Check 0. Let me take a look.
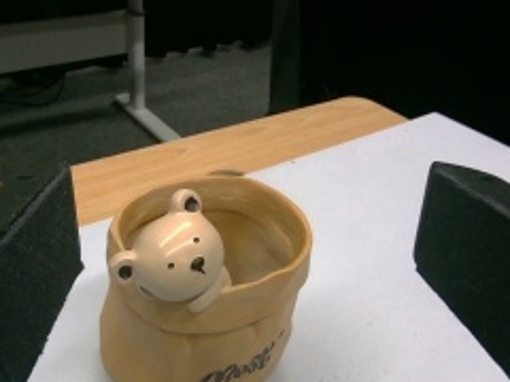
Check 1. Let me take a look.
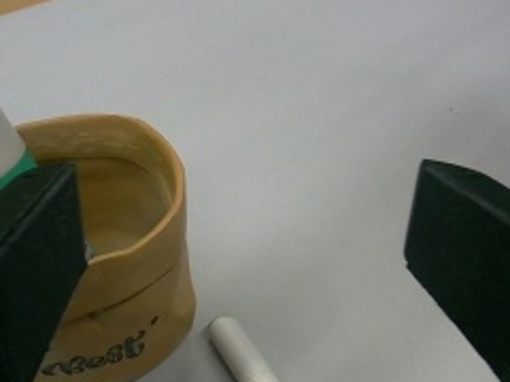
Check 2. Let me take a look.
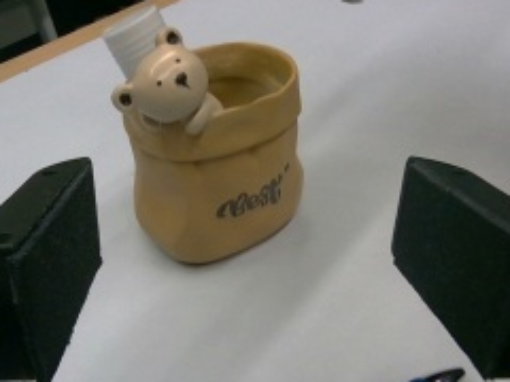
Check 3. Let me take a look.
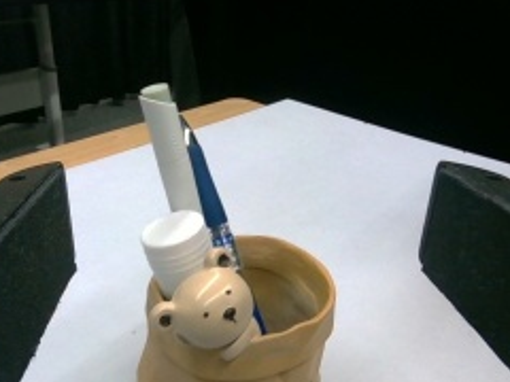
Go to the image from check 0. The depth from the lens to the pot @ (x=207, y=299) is 145mm.
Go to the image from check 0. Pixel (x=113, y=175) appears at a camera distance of 360mm.
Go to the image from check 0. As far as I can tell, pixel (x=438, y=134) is 449mm from the camera.
